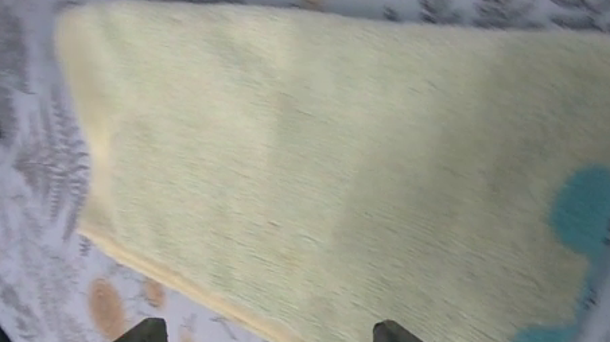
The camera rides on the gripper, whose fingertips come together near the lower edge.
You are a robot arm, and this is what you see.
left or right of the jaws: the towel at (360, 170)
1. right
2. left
1. right
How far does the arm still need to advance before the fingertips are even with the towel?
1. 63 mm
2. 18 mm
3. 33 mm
1. 63 mm
